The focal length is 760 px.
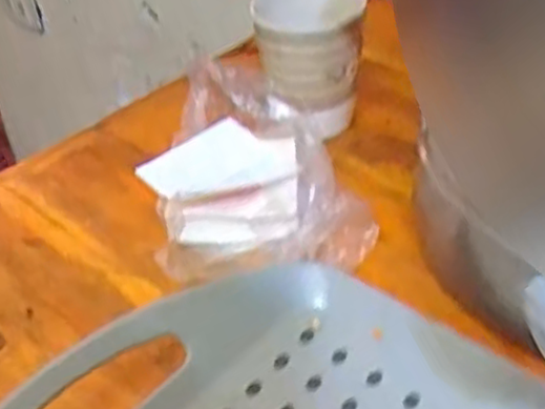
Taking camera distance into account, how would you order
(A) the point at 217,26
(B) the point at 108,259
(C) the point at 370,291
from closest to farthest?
(C) the point at 370,291
(B) the point at 108,259
(A) the point at 217,26

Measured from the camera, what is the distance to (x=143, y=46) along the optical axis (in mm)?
1101

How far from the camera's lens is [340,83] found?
1.665 feet

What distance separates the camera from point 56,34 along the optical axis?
1.240 meters

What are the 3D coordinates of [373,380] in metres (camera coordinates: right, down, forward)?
(0.049, 0.085, 0.372)

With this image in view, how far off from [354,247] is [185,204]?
10.1 cm

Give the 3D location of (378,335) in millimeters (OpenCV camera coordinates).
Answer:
(54, 66, 391)

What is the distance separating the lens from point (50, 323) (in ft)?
1.412

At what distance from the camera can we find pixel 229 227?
0.464 meters

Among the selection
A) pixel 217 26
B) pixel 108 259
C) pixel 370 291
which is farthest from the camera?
pixel 217 26

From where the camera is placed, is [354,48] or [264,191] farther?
[354,48]

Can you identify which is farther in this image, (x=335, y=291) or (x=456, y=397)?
(x=335, y=291)

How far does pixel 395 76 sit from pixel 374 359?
0.261 meters

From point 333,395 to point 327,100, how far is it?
0.215 meters

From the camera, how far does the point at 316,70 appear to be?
49.6 centimetres

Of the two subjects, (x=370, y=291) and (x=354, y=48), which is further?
(x=354, y=48)

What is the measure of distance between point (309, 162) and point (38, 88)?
3.367 feet

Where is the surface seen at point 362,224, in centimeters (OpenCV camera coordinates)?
(5.1, 1.1, 43.6)

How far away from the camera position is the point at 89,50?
1.182 meters

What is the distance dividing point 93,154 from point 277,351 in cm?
22.8

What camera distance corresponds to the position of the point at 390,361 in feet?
1.245

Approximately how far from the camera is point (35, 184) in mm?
525

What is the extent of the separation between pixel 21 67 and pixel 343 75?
106.2 centimetres
